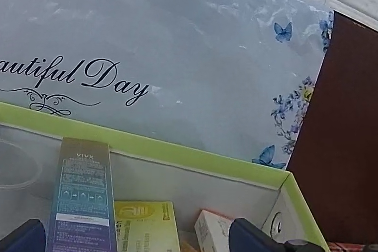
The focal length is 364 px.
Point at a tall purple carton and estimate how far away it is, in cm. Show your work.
Location: (83, 201)
Endpoints: (53, 202), (113, 208)
Size in the image = √((113 - 53)² + (208 - 202)²) = 60 px
Real size ≈ 3.8 cm
Distance = focal length × real size / size in the image = 364 × 3.8 / 60 = 23.1 cm
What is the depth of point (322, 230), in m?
0.378
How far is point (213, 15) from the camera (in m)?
0.284
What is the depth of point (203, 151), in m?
0.306
